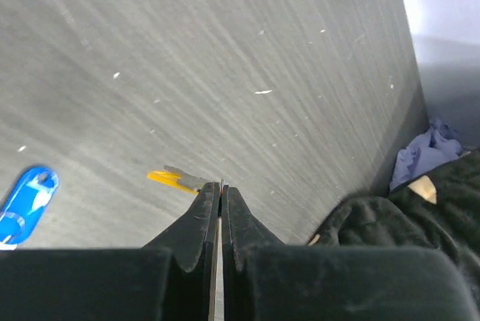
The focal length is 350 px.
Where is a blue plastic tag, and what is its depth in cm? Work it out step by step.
Position in the image: (21, 212)
Edge pixels: (3, 241), (47, 168)
Size in the image = √((47 − 3)² + (241 − 168)²) = 85 px
Actual size ≈ 4.7 cm
Depth = focal length × actual size / size in the image = 350 × 4.7 / 85 = 19.4 cm
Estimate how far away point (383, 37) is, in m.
0.535
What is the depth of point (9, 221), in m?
0.196
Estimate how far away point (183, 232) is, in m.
0.091
